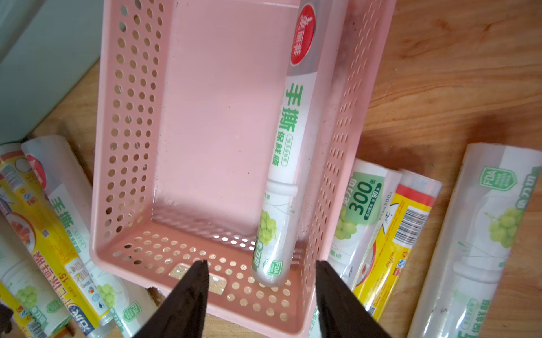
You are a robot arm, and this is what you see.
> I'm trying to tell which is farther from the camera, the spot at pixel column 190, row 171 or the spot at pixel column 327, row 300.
the spot at pixel column 190, row 171
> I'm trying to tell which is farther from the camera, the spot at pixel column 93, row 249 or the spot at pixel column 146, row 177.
the spot at pixel column 146, row 177
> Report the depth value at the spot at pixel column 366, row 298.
roughly 21.2 cm
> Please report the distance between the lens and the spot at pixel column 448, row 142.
roughly 21.3 cm
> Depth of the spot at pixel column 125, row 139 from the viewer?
roughly 22.6 cm
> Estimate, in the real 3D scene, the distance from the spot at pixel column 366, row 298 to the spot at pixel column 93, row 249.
roughly 31.6 cm
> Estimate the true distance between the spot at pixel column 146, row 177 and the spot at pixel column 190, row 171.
roughly 6.0 cm
